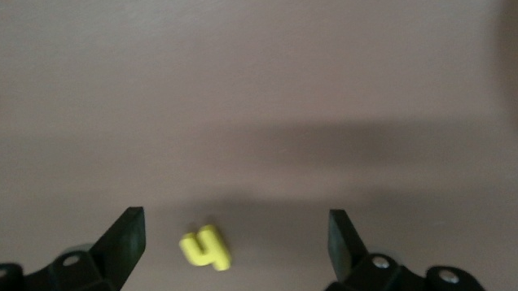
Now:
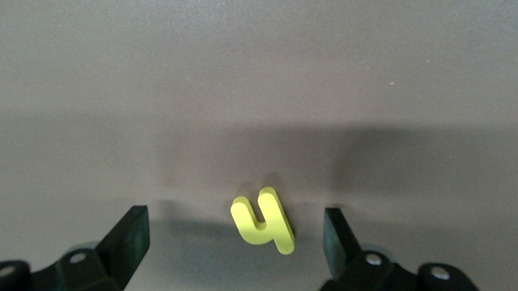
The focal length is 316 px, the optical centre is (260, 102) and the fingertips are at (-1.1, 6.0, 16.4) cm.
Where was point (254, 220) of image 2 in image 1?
[198, 249]
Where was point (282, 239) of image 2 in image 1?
[218, 260]
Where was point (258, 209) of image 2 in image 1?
[201, 241]
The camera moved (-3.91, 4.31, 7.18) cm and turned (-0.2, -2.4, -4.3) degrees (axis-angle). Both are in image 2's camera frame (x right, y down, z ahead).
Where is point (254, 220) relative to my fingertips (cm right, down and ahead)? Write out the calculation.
In image 1: (198, 249)
Lens distortion: small
Without the rotation = (198, 249) rotated by (0.2, 2.4, 4.3) degrees = (201, 242)
Parallax in x = 201 − 254 = -53 px
Pixels from centre = 201 − 260 = -59 px
Depth = (focal length × move right − pixels from centre × move ahead) / parallax = (316 × (-3.91) − (-59) × 7.18) / (-53) = (-1235.56 − (-423.62)) / (-53) = -811.94 / (-53) = 15.3 cm
Right of the camera = (x − centre x) × depth / focal length = (254 − 260) × 15.3 / 316 = -0.3 cm
Down from the camera = (y − centre y) × depth / focal length = (220 − 102) × 15.3 / 316 = 5.7 cm
From the fingertips = (right, down, depth) − fingertips = (-0.3, 5.7, 15.3) − (-1.1, 6.0, 16.4) = (0.8, -0.3, -1.1) cm
Between the fingers? yes
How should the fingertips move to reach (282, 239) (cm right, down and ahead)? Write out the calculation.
In image 1: (218, 260)
Lens distortion: small
Without the rotation = (218, 260) rotated by (0.2, 2.4, 4.3) degrees = (220, 255)
Parallax in x = 220 − 282 = -62 px
Pixels from centre = 220 − 260 = -40 px
Depth = (focal length × move right − pixels from centre × move ahead) / parallax = (316 × (-3.91) − (-40) × 7.18) / (-62) = (-1235.56 − (-287.2)) / (-62) = -948.36 / (-62) = 15.3 cm
Right of the camera = (x − centre x) × depth / focal length = (282 − 260) × 15.3 / 316 = 1.1 cm
Down from the camera = (y − centre y) × depth / focal length = (239 − 102) × 15.3 / 316 = 6.6 cm
From the fingertips = (right, down, depth) − fingertips = (1.1, 6.6, 15.3) − (-1.1, 6.0, 16.4) = (2.2, 0.6, -1.1) cm
Between the fingers? maybe
